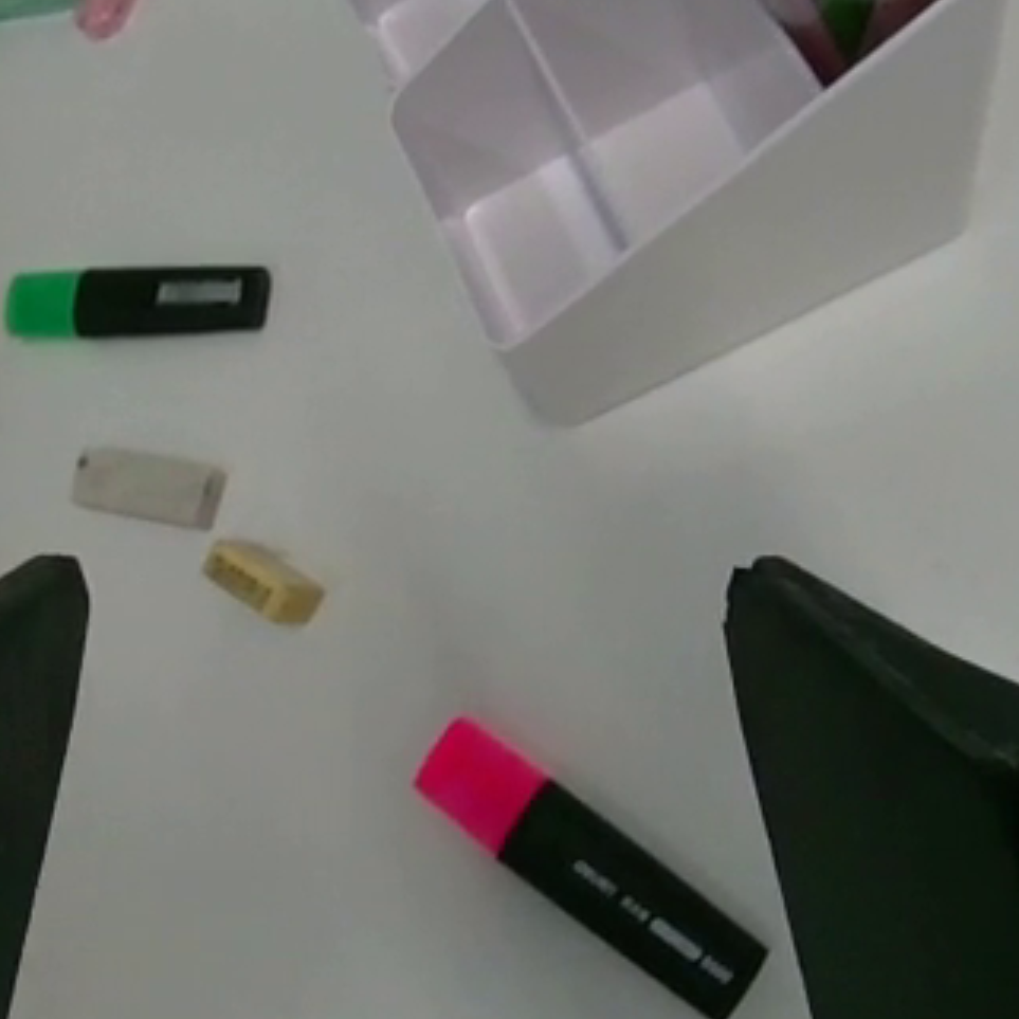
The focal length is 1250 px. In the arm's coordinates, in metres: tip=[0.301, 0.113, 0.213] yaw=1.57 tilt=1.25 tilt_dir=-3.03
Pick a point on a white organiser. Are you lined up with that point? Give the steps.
White organiser: pixel (646, 179)
Going straight down, the gripper lands at: (685, 766)
Offset right in the picture ≈ 0.004 m
Offset up in the picture ≈ 0.187 m
Picture right, in the arm's axes = (cos(yaw), sin(yaw)) = (cos(1.57), sin(1.57)) = (0.001, 1.000)
Picture up, in the arm's axes = (-sin(yaw), cos(yaw)) = (-1.000, 0.001)
Move = offset right × picture right + offset up × picture up = 0.004 × (0.001, 1.000) + 0.187 × (-1.000, 0.001) = (-0.187, 0.004) m
Goal = tip + move = (0.301, 0.113) + (-0.187, 0.004) = (0.114, 0.117) m
Length of the move = √((-0.187)² + 0.004²) = 0.187 m
Lined up (within 0.02 m)? 0.187 ≥ 0.02, so no
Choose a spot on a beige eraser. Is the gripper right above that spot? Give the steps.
Beige eraser: pixel (246, 569)
Going straight down, the gripper lands at: (685, 766)
Offset right in the picture ≈ -0.129 m
Offset up in the picture ≈ 0.064 m
Picture right, in the arm's axes = (cos(yaw), sin(yaw)) = (cos(1.57), sin(1.57)) = (0.001, 1.000)
Picture up, in the arm's axes = (-sin(yaw), cos(yaw)) = (-1.000, 0.001)
Move = offset right × picture right + offset up × picture up = -0.129 × (0.001, 1.000) + 0.064 × (-1.000, 0.001) = (-0.064, -0.129) m
Goal = tip + move = (0.301, 0.113) + (-0.064, -0.129) = (0.237, -0.016) m
Length of the move = √((-0.064)² + (-0.129)²) = 0.144 m
Lined up (within 0.02 m)? 0.144 ≥ 0.02, so no
